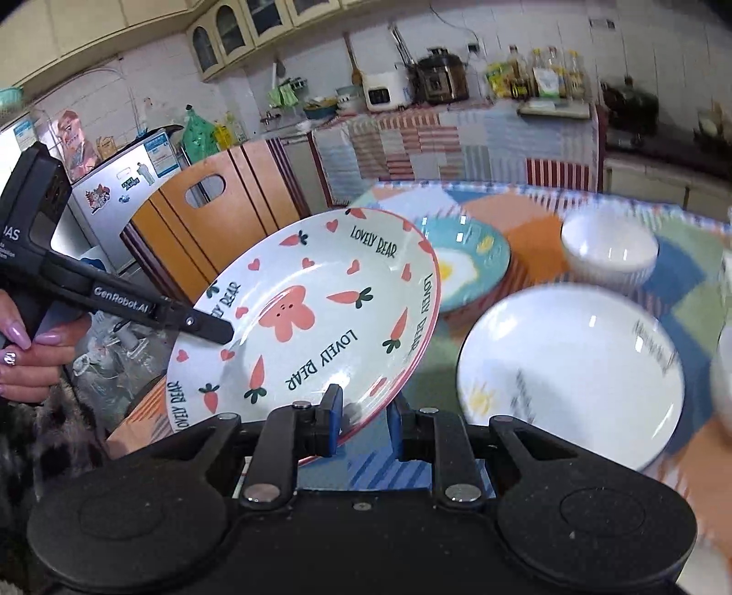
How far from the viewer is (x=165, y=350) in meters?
1.285

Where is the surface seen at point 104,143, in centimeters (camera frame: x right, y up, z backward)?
(-101.4, 69.2, -93.1)

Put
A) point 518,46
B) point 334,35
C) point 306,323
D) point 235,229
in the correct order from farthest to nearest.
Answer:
point 334,35
point 518,46
point 235,229
point 306,323

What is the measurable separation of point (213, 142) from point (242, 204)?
190.7 centimetres

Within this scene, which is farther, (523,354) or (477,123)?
(477,123)

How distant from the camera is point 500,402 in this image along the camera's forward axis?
26.0 cm

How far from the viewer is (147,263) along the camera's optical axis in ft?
1.789

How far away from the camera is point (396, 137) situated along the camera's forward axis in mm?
1336

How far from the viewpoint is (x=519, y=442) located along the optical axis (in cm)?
7.4

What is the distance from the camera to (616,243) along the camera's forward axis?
12.12 inches

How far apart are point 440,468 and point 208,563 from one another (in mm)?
50

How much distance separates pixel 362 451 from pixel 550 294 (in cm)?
22.7

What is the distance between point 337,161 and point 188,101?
1365mm

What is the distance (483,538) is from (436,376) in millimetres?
266

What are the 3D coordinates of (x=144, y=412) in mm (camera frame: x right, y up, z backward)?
(-289, -125, -379)

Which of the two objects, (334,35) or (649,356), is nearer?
(649,356)

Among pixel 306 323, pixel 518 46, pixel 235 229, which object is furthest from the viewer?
pixel 518 46

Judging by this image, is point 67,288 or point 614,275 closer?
point 67,288

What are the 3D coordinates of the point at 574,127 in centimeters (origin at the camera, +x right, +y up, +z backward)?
(73.6, 65.8, -86.8)

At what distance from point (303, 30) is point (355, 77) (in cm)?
41.8

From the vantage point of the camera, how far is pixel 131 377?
1185 millimetres

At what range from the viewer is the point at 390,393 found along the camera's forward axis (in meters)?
0.126

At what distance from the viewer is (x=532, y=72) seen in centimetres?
105.1
